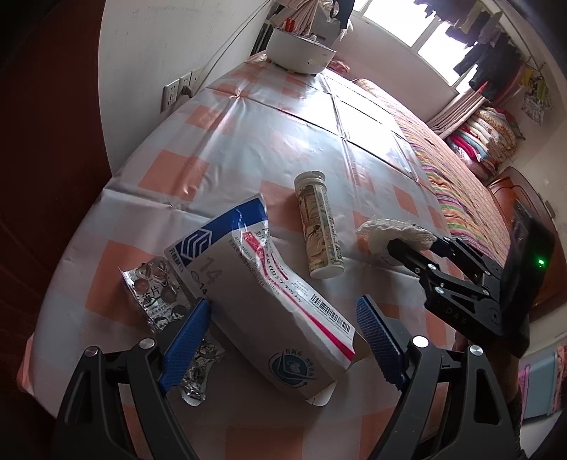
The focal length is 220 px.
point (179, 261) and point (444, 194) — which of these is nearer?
point (179, 261)

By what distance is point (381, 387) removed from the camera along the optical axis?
15.5cm

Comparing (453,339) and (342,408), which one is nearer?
(342,408)

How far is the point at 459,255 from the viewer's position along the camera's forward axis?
0.17 metres

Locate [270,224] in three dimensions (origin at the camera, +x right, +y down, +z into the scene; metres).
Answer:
(-0.011, -0.014, 0.196)

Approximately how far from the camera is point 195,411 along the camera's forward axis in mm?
99

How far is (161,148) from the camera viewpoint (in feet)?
0.62

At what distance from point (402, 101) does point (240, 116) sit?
289.9 cm

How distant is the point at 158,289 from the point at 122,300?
0.096 ft

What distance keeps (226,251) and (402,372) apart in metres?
0.11

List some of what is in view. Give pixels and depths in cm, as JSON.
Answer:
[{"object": "paper packet", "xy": [269, 301], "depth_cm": 10.9}]

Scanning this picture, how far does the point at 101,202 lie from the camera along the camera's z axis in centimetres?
13.6

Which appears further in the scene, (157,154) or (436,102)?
(436,102)

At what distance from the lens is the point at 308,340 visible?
10.2cm

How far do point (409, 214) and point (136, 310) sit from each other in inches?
15.17

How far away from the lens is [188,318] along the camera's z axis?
92mm

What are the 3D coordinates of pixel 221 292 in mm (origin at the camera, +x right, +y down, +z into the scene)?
(-34, 29, 116)

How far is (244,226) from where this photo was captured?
137mm
